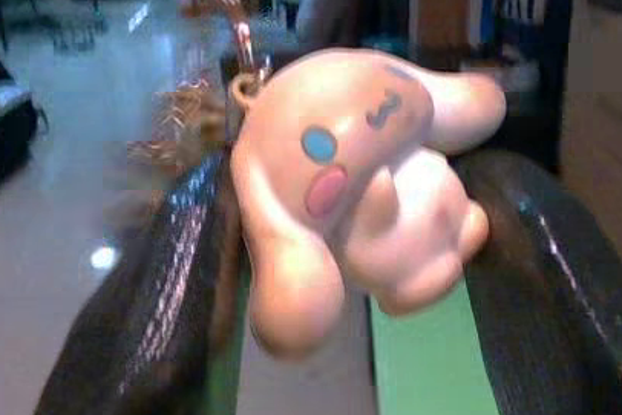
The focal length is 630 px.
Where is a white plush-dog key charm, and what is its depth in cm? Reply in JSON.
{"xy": [348, 186], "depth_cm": 8.0}
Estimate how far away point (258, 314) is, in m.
0.08
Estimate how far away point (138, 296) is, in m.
0.07
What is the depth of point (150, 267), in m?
0.07
